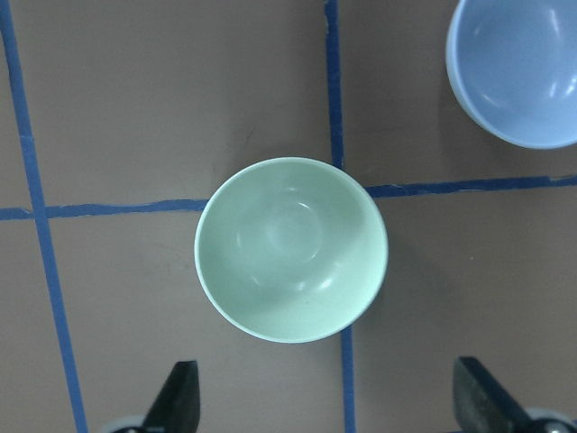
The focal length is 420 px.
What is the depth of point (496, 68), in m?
0.316
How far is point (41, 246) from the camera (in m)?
0.339
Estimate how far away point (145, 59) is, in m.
0.314
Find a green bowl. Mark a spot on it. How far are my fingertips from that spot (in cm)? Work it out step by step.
Where the fingertips would meet: pixel (323, 368), depth: about 16.0 cm
Green bowl: pixel (291, 247), depth: about 34.4 cm
Forward = object depth - fingertip depth = 34.4 - 16.0 = 18.4 cm
Right of the fingertips: about -1.2 cm
Down from the fingertips: about -3.3 cm
Total distance = sqrt(forward^2 + right^2 + down^2) = sqrt(18.4^2 + (-1.2)^2 + (-3.3)^2) = 18.7 cm
